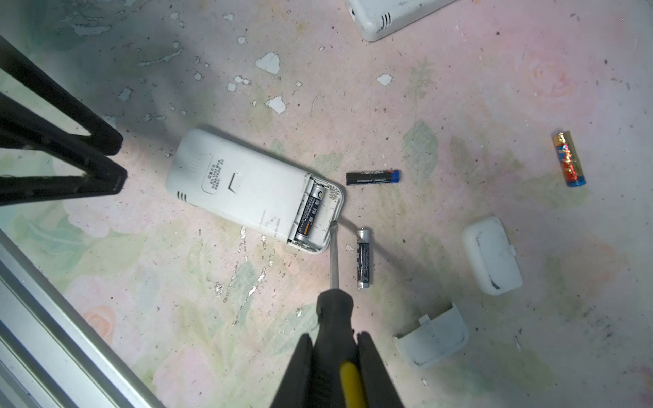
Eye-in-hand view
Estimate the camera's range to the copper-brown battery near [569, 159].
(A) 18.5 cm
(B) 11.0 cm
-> A
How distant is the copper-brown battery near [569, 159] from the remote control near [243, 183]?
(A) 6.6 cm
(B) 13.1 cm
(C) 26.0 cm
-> C
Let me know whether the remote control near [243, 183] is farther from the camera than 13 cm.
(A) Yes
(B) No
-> A
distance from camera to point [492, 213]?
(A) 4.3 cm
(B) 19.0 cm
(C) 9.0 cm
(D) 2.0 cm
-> B
